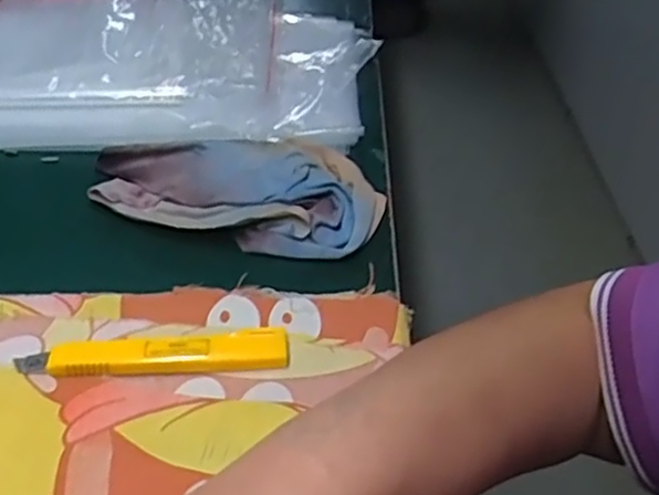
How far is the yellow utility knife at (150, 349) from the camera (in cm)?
34.2
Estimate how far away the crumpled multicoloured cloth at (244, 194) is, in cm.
43.9
